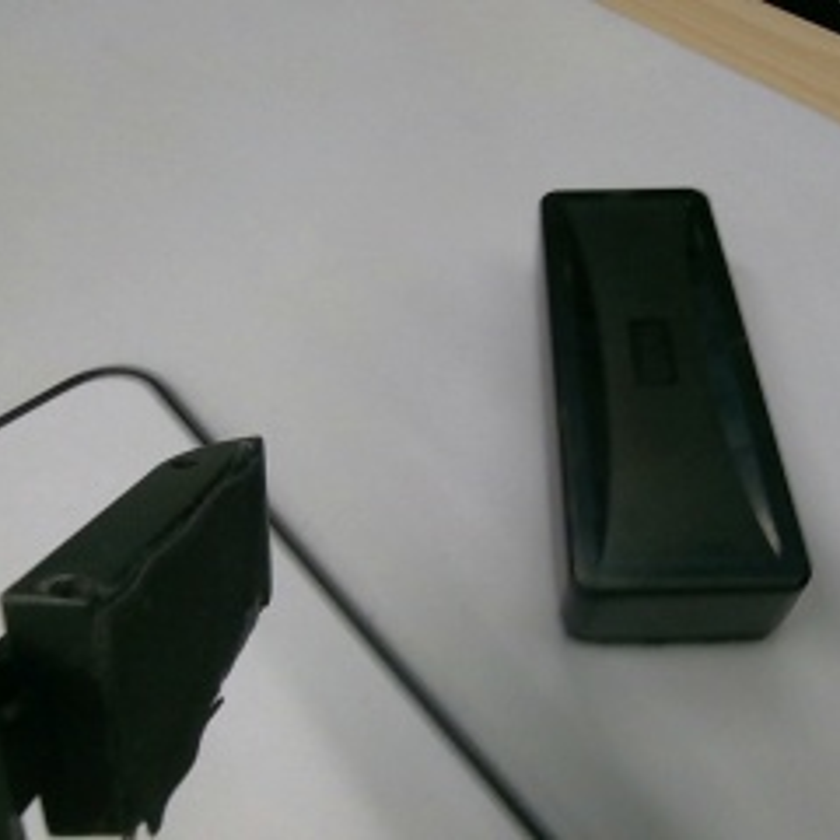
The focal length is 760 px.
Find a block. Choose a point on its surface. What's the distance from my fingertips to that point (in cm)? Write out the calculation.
Where the fingertips would meet: pixel (556, 464), depth ≈ 11.2 cm
Block: pixel (663, 404), depth ≈ 17.2 cm
Ahead = object depth - fingertip depth = 17.2 - 11.2 = 6.0 cm
Right of the fingertips ≈ 2.9 cm
Down from the fingertips ≈ -1.0 cm
Distance = sqrt(ahead^2 + right^2 + down^2) = sqrt(6.0^2 + 2.9^2 + (-1.0)^2) = 6.7 cm
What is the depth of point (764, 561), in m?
0.15
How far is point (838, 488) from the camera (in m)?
0.19
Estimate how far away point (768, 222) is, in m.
0.25
